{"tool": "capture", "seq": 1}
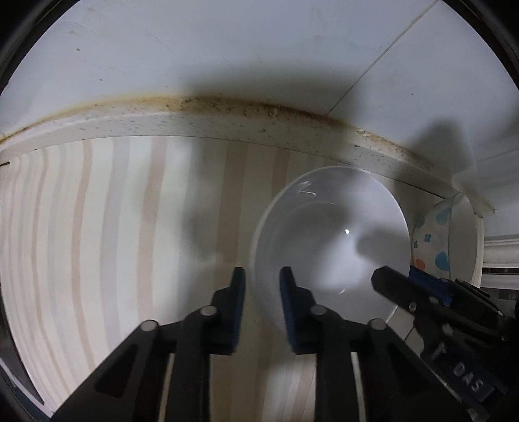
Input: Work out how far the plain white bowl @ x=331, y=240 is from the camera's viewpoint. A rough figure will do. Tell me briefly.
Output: It's roughly 14 cm from the lens.
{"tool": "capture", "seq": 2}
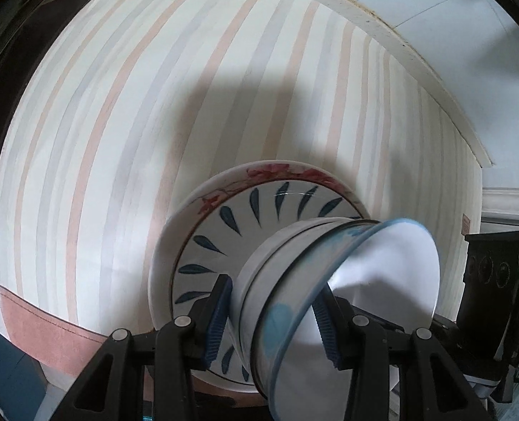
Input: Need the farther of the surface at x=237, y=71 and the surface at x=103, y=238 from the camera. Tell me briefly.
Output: That's the surface at x=237, y=71.
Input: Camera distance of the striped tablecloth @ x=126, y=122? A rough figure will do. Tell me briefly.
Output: Roughly 15 cm.
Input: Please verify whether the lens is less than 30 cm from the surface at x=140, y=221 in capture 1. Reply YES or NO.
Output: YES
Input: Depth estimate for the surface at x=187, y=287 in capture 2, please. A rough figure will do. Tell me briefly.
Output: About 14 cm.
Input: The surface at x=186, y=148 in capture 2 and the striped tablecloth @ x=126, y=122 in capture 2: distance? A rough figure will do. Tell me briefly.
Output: About 6 cm.
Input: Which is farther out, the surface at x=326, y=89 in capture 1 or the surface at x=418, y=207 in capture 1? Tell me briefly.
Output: The surface at x=418, y=207 in capture 1, by depth.
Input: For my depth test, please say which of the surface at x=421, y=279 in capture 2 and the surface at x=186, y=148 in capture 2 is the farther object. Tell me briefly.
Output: The surface at x=186, y=148 in capture 2 is the more distant one.
